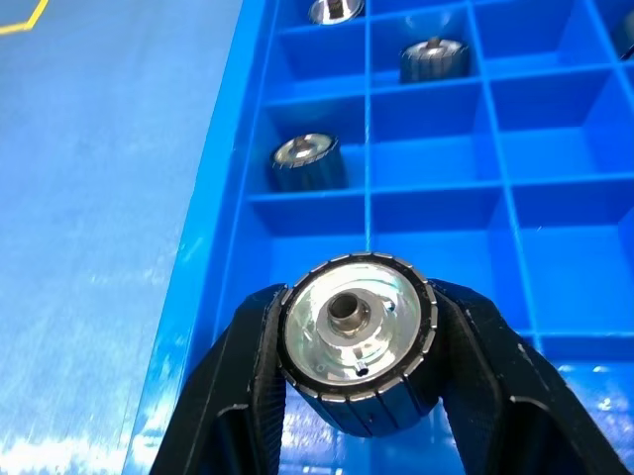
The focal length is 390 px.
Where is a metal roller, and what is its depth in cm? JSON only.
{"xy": [360, 321], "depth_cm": 8.5}
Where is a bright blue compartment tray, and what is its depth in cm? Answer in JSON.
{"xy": [498, 172], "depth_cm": 15.6}
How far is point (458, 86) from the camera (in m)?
0.176
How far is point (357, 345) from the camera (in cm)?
8.3
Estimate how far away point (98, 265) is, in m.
0.221
